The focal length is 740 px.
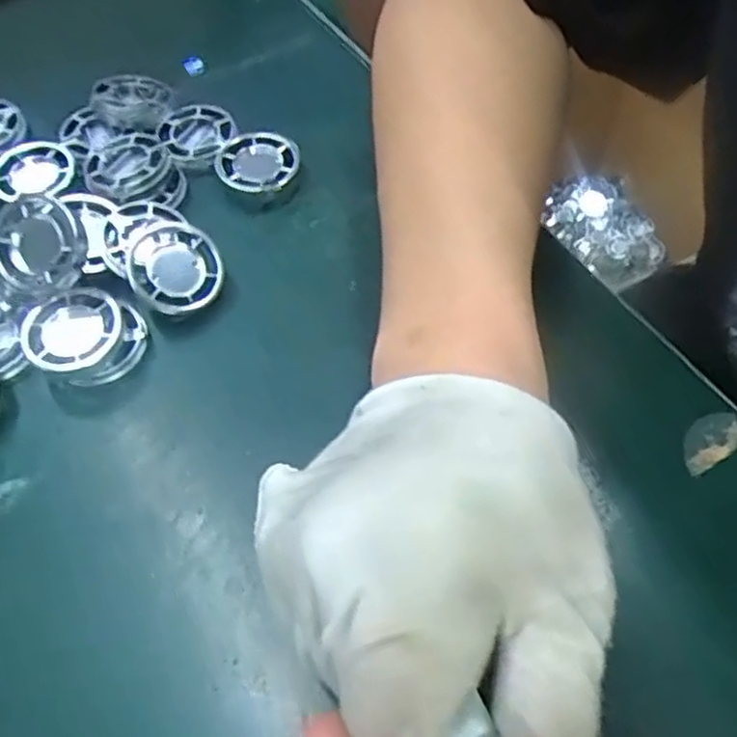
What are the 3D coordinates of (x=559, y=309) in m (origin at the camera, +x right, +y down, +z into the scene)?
(0.079, -0.024, 0.304)

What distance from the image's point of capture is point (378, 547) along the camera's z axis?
160mm

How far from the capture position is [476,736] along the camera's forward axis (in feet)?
0.505

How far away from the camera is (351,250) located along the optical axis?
32.2cm

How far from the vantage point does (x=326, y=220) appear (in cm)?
33.7

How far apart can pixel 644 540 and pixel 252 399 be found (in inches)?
6.63

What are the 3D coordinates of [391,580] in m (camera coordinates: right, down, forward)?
(0.005, 0.045, 0.155)

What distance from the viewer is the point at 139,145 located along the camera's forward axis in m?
0.346

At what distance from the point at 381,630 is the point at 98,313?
19.6 centimetres

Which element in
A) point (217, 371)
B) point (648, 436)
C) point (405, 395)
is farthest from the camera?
point (217, 371)

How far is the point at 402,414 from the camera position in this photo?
0.201 meters

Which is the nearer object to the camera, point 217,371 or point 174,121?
point 217,371

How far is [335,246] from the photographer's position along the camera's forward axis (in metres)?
0.327

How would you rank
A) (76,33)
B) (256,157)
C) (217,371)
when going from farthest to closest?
(76,33) → (256,157) → (217,371)

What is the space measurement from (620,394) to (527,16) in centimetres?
15.9

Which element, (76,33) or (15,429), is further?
(76,33)

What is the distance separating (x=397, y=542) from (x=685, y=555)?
5.42 inches

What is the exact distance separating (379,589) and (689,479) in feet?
0.527

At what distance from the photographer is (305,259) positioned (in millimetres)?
325

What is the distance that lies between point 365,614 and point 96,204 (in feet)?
0.807

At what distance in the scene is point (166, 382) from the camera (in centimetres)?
31.1

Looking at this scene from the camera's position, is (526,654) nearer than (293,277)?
Yes

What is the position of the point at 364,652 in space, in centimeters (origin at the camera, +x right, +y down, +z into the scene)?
(-0.1, 5.9, 15.3)
